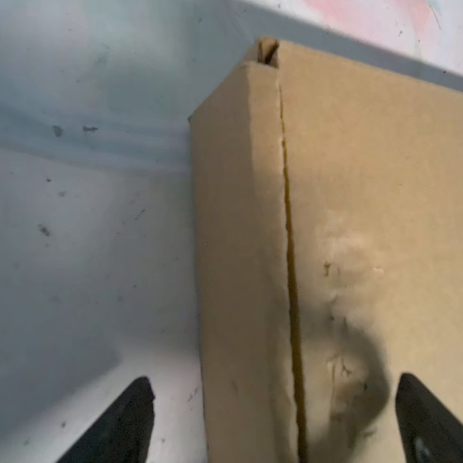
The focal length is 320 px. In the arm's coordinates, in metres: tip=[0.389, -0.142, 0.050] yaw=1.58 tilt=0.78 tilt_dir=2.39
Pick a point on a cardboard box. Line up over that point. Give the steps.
Cardboard box: pixel (396, 241)
Spot straight below the gripper: (268, 390)
Offset right in the picture ≈ 0.039 m
Offset up in the picture ≈ 0.040 m
Picture right, in the arm's axes = (cos(yaw), sin(yaw)) = (cos(1.58), sin(1.58)) = (-0.009, 1.000)
Picture up, in the arm's axes = (-sin(yaw), cos(yaw)) = (-1.000, -0.009)
Move = offset right * picture right + offset up * picture up = 0.039 * (-0.009, 1.000) + 0.040 * (-1.000, -0.009) = (-0.040, 0.039) m
Target = tip + move = (0.389, -0.142) + (-0.040, 0.039) = (0.349, -0.103) m
Length of the move = sqrt((-0.040)^2 + 0.039^2) = 0.056 m
Already lined up (within 0.02 m)? 0.056 >= 0.02, so no
